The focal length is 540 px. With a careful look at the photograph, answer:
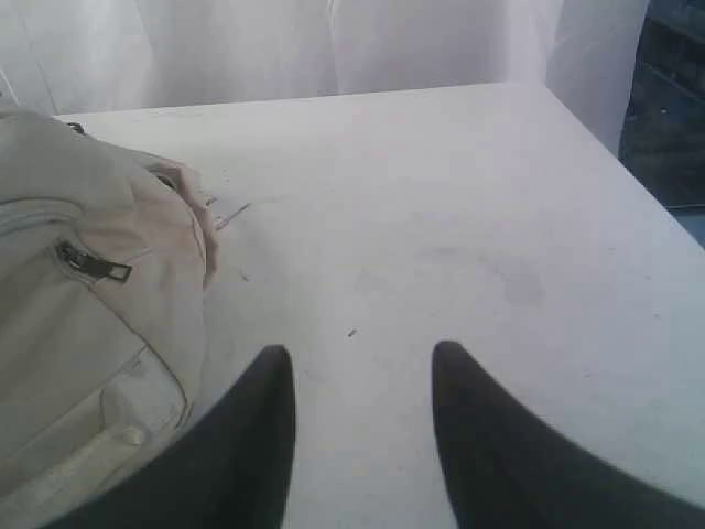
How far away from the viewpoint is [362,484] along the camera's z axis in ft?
0.903

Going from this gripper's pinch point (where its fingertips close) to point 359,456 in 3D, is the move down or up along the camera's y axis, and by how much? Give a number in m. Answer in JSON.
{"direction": "down", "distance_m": 0.080}

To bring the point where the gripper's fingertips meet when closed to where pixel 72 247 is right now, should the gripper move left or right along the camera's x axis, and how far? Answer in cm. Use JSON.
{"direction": "left", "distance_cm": 13.6}

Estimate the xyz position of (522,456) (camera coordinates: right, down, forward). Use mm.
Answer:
(23, 29, 73)

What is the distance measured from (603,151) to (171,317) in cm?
43.8

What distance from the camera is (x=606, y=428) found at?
292 mm

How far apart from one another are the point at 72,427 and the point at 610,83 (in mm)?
778

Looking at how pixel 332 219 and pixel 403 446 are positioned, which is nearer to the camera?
pixel 403 446

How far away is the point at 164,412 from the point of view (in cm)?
30.0

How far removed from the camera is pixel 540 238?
1.417 feet

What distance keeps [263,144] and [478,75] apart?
344 millimetres

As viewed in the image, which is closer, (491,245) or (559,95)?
(491,245)

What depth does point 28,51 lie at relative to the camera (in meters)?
0.736

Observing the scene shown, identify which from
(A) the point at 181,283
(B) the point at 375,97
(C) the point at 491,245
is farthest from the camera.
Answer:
(B) the point at 375,97

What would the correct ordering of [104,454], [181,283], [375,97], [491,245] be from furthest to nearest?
1. [375,97]
2. [491,245]
3. [181,283]
4. [104,454]

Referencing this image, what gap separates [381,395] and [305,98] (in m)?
0.499

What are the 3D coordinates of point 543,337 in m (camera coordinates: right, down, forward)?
(0.122, 0.061, 0.347)

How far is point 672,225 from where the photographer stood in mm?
433

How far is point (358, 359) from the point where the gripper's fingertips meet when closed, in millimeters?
227

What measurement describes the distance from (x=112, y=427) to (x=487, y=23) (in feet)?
2.191

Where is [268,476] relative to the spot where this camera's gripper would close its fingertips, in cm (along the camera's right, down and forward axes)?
(-1.6, 0.6, -2.7)

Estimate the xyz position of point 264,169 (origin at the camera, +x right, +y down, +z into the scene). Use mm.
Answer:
(-90, -75, 562)

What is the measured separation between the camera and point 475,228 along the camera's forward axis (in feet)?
1.477

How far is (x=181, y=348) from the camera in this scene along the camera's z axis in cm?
32.6

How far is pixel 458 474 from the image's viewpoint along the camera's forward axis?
9.7 centimetres

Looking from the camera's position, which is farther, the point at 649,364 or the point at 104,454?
the point at 649,364

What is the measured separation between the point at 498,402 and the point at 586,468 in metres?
0.020
